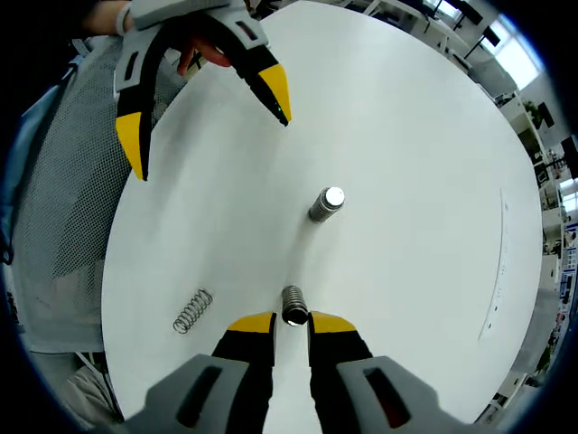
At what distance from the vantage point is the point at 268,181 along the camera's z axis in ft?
0.57

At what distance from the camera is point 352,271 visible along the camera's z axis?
0.17 meters

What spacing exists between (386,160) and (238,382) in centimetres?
22.1

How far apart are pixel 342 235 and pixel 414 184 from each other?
11.0 cm

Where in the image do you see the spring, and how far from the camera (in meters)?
(295, 306), 0.106 meters

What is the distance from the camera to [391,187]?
0.18m

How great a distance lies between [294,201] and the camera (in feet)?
0.57

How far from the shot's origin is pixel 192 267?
15.9 centimetres

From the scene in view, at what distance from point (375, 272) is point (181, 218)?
0.20 meters

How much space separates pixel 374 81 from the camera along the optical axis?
0.670 ft

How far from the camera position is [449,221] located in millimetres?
181

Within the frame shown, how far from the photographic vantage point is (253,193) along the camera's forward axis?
172mm

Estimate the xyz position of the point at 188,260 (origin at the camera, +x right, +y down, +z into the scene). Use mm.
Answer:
(-99, 35, 159)

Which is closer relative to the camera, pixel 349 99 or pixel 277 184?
pixel 277 184

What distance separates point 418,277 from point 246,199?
7.76 inches

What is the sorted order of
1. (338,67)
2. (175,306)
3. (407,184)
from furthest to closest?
(338,67) > (407,184) > (175,306)

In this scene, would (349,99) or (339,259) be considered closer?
(339,259)

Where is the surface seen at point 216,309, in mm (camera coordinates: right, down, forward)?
(-71, 80, 155)
